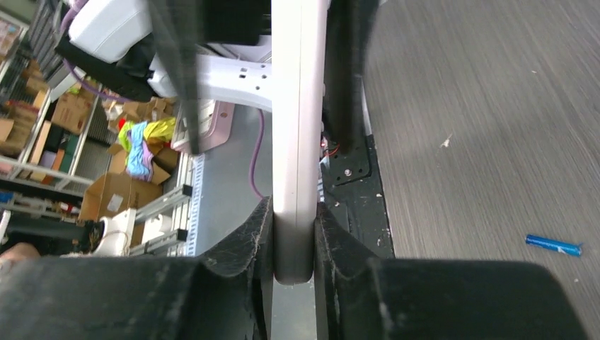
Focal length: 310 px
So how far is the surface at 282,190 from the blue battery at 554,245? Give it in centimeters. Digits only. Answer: 32.2
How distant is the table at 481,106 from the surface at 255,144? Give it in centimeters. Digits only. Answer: 44.2
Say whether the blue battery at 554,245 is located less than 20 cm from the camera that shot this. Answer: No
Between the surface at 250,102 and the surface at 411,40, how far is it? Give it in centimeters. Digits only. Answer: 29.0
